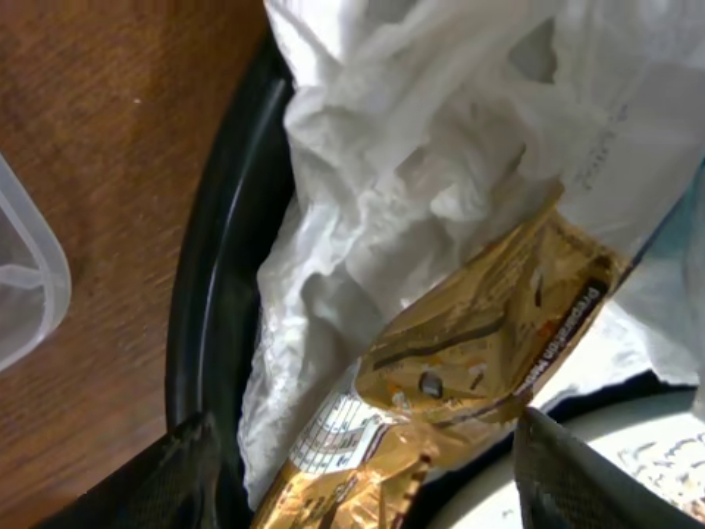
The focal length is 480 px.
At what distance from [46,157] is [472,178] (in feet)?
0.352

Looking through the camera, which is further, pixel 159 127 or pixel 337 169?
pixel 159 127

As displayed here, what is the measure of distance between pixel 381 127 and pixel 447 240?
2.6 centimetres

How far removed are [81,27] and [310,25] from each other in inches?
2.61

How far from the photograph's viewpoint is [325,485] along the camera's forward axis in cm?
11.7

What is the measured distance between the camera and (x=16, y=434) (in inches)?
5.86

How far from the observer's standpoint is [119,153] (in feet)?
0.403

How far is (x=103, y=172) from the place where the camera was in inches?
4.91

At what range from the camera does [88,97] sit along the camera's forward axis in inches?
4.70

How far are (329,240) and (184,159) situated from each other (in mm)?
49

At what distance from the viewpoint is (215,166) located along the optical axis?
103 millimetres

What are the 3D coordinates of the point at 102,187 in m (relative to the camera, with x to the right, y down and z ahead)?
(-0.065, -0.020, 0.126)

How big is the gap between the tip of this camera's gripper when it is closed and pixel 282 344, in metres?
0.028

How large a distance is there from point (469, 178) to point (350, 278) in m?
0.035

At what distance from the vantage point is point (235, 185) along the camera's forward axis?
10.3cm

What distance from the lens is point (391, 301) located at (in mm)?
108

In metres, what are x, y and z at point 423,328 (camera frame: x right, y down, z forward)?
(0.014, 0.012, 0.091)

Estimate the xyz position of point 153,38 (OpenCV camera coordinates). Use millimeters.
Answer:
(-47, -54, 115)

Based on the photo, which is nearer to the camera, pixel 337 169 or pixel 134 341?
pixel 337 169

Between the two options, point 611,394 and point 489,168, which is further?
point 611,394

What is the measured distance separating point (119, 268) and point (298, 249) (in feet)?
0.201

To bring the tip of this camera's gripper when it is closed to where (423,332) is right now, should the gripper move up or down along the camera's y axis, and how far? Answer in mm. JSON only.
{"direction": "up", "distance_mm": 21}

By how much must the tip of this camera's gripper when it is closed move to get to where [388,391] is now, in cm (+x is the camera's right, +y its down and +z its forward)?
(0.4, -1.0, -0.4)

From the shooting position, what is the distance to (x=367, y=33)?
8.7cm

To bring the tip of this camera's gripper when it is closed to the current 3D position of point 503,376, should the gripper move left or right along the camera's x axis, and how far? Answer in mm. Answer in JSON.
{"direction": "right", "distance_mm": 23}
